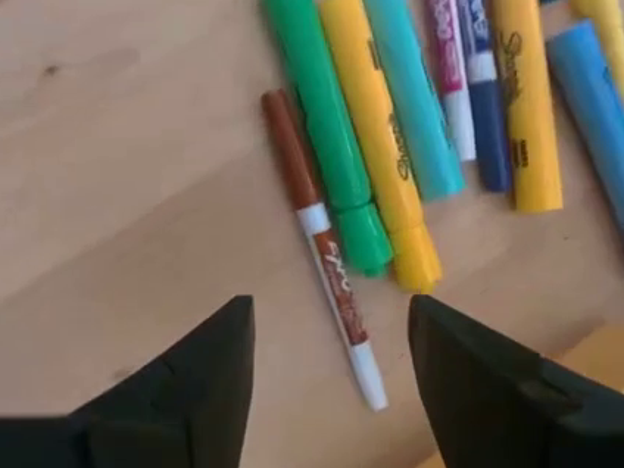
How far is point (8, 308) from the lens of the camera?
0.559 feet

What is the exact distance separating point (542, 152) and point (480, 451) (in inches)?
6.27

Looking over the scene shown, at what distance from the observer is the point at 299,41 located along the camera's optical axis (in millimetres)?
182

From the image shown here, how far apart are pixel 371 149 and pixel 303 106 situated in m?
0.03

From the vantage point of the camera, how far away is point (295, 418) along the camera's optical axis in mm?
204

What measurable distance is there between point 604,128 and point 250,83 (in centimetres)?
15.2

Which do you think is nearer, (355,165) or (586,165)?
(355,165)

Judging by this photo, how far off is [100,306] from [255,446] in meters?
0.09

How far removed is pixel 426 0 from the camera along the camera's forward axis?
0.20 meters

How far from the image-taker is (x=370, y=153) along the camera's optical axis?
18.7 cm

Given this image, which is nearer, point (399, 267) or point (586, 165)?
point (399, 267)

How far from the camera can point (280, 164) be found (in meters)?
0.20

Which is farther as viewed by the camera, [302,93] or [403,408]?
[403,408]

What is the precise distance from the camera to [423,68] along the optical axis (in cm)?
18.9

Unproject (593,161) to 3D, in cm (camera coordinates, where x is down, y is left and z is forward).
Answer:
(-3.3, -12.8, 22.6)

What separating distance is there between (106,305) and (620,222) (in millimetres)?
231

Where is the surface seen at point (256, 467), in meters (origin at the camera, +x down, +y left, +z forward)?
(0.100, 0.024, 0.200)

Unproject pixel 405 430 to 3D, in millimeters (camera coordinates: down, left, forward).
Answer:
(90, -42, 220)

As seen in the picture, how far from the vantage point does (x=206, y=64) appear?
0.19 meters

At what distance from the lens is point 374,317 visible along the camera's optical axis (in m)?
0.21

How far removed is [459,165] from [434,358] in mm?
135
